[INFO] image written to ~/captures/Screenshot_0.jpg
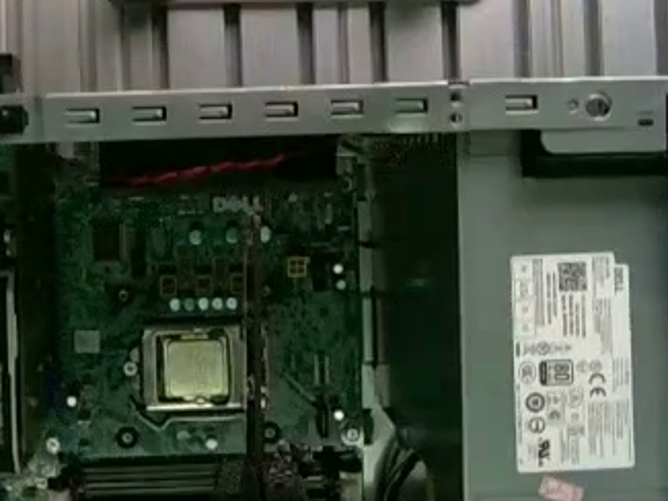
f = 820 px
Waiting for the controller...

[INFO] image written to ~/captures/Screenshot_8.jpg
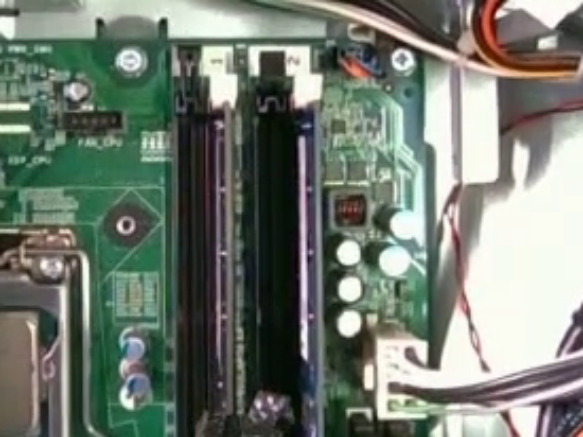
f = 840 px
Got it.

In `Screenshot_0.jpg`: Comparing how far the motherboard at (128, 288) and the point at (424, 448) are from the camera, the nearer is the point at (424, 448).
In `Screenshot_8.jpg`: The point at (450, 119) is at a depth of 0.240 m.
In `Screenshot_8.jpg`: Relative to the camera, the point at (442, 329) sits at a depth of 0.244 m.
